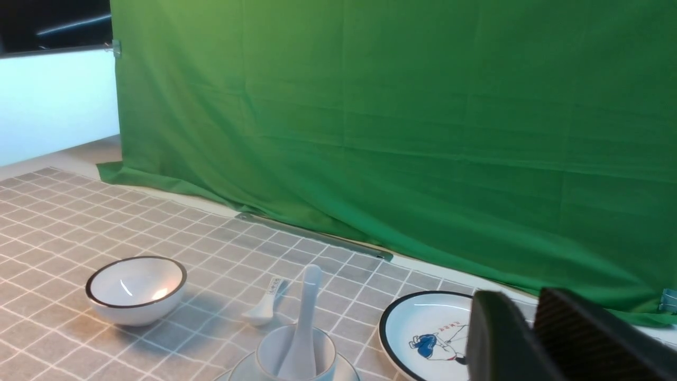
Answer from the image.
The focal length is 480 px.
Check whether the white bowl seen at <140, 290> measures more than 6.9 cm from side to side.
Yep.
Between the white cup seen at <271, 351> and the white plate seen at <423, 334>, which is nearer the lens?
The white cup.
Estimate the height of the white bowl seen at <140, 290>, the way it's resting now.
5.4 cm.
